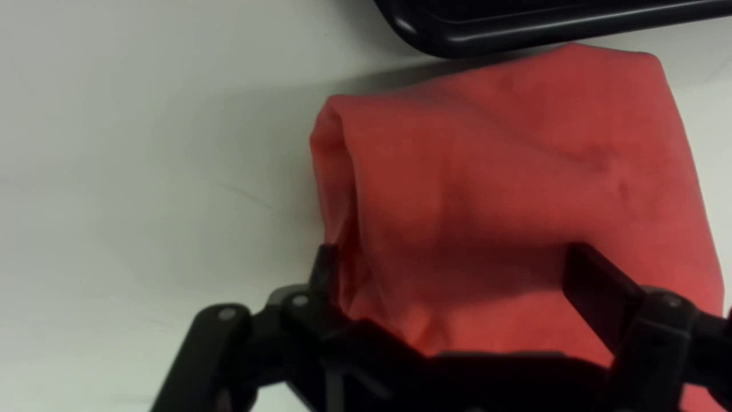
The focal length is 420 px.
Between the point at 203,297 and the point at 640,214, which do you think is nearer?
the point at 640,214

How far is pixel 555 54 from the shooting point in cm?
17.6

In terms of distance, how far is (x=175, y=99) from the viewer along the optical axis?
0.190m

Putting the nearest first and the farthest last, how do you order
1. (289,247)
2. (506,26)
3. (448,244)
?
(448,244), (506,26), (289,247)

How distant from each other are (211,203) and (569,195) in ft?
0.504

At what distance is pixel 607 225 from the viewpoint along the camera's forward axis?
157mm

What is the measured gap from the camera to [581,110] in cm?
17.1

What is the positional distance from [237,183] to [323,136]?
57 mm

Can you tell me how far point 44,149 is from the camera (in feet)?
0.604

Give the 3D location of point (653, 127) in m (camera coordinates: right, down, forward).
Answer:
(0.119, -0.033, 0.175)

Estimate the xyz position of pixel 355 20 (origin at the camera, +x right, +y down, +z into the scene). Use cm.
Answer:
(-0.6, -8.9, 19.9)

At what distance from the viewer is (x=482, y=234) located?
151mm

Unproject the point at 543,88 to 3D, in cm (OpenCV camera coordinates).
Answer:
(7.2, -4.9, 17.1)

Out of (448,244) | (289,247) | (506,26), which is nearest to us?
(448,244)

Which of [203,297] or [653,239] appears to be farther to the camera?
[203,297]

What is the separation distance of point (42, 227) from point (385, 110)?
0.161m

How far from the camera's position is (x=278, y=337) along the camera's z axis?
0.112 metres

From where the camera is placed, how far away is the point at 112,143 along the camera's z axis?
188 millimetres

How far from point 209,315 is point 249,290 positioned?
9.9 cm

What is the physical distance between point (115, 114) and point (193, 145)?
0.035 metres

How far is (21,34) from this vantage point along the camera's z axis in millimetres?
178

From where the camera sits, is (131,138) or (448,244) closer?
(448,244)

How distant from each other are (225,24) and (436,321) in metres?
0.158
